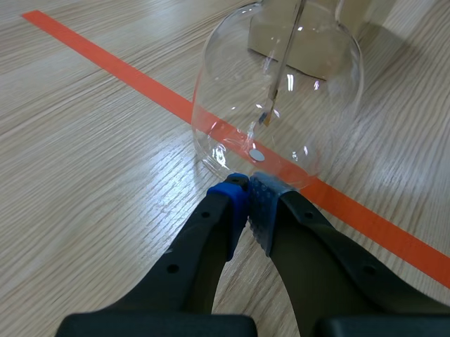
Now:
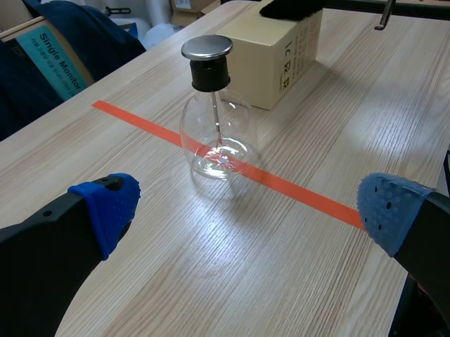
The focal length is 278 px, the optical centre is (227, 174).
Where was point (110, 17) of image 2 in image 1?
out of view
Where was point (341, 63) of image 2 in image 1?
[418, 38]
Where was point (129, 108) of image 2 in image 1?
[89, 33]
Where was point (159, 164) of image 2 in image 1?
[134, 142]
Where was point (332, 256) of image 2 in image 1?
out of view
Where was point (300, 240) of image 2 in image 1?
out of view
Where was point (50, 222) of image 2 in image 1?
on the gripper
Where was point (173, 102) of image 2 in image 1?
[168, 40]
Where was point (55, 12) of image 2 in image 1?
out of view
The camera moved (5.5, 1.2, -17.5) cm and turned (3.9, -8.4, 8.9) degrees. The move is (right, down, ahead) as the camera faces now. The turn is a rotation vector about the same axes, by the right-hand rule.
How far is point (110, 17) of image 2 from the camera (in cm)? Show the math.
Same point in image 1: out of view, so can't triangulate
Depth ≈ 232.6 cm
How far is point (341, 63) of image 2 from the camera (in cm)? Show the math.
Same point in image 1: (418, 38)
Lens distortion: small
Without the rotation = (418, 38) rotated by (-3.9, 8.4, -8.9) degrees = (451, 14)
Disparity in x = 451 - 341 = 110 px
Pixels from centre = 451 - 227 = 224 px
Depth = (focal length * move right - pixels from centre * move ahead) / disparity = (278 * 5.5 - 224 * (-17.5)) / 110 = (1529 - (-3920)) / 110 = 5449 / 110 = 49.5 cm
